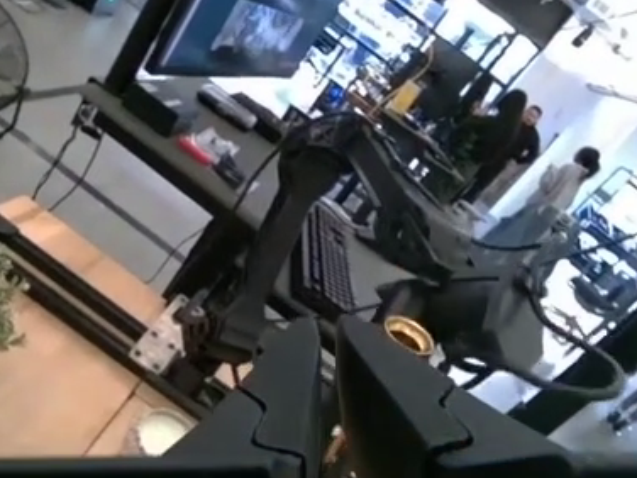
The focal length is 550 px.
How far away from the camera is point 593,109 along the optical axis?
491.3 centimetres

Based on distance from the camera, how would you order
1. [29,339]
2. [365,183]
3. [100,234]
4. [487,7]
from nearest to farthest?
[365,183]
[29,339]
[100,234]
[487,7]

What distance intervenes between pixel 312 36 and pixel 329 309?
2.479 feet

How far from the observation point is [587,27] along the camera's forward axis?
493.2cm

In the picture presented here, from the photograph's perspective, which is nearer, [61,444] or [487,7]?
[61,444]

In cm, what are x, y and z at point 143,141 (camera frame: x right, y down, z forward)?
(-32.9, -18.2, 100.1)

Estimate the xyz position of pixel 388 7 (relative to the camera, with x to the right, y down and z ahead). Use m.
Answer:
(0.577, -1.931, 4.630)

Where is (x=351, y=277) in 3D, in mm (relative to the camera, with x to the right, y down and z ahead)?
(68, 82, 1188)

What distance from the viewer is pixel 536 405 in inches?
26.63

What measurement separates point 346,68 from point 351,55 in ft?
0.39

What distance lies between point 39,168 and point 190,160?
5.940 ft

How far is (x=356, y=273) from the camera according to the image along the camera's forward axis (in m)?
1.22

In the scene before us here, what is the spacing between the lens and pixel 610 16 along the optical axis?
484.6cm

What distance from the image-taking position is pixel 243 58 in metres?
1.18

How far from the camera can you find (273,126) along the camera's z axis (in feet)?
4.71

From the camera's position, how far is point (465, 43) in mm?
4843

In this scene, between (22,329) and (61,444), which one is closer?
(61,444)

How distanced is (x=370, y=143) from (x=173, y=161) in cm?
52.8

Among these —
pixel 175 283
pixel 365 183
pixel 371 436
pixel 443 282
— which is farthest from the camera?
pixel 175 283

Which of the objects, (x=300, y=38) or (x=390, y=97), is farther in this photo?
(x=390, y=97)

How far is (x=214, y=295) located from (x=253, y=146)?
642mm

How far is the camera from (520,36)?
4846 millimetres

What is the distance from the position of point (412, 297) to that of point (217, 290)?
383mm
